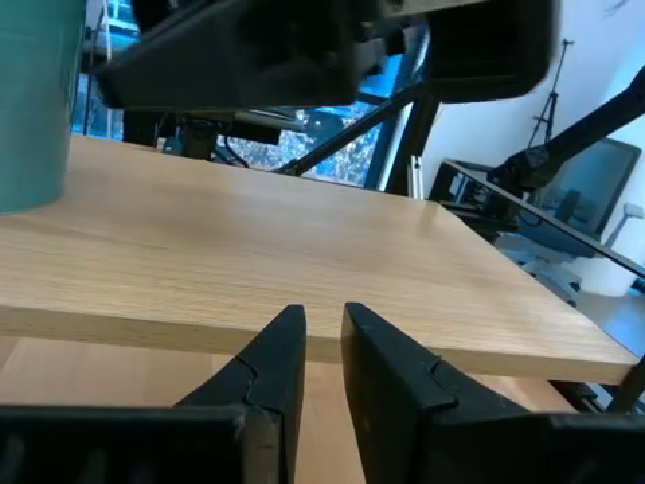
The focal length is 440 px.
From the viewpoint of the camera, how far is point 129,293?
5.55 inches

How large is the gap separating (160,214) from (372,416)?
16.0cm

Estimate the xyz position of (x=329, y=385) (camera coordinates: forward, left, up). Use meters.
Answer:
(0.342, -0.005, -0.112)

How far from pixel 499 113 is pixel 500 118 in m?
0.040

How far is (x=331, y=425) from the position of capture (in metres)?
0.304

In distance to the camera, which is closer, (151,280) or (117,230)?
(151,280)

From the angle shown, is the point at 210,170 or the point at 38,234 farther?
the point at 210,170

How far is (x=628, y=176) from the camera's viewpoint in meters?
3.120

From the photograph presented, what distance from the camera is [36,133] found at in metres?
0.167

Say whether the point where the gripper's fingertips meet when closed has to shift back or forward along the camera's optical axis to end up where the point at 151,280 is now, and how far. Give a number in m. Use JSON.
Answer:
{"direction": "forward", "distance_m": 0.042}

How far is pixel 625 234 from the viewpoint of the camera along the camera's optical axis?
10.444ft

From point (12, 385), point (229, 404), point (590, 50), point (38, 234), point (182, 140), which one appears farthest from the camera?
point (590, 50)

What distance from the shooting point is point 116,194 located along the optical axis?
0.214 m

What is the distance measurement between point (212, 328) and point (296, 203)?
14.8 centimetres

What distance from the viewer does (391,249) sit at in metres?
0.244

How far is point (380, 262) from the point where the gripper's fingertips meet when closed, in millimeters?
116

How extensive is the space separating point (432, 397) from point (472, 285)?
171mm

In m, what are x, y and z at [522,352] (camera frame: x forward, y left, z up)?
(0.175, -0.077, -0.043)

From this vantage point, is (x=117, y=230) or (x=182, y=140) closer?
(x=117, y=230)

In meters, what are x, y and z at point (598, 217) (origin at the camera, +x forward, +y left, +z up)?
(3.164, -1.899, 0.171)

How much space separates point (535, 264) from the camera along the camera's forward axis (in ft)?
10.747

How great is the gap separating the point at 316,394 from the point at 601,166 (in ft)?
11.285

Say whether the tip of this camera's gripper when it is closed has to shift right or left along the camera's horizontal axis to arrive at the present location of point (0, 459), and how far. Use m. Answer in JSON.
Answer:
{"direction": "left", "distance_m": 0.027}

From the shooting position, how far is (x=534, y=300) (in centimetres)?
22.7

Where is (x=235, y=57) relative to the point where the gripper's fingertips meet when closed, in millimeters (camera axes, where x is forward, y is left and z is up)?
(29, 28, 80)

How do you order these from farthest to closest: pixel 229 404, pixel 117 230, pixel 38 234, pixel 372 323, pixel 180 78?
1. pixel 117 230
2. pixel 38 234
3. pixel 180 78
4. pixel 372 323
5. pixel 229 404

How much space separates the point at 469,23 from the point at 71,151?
0.754ft
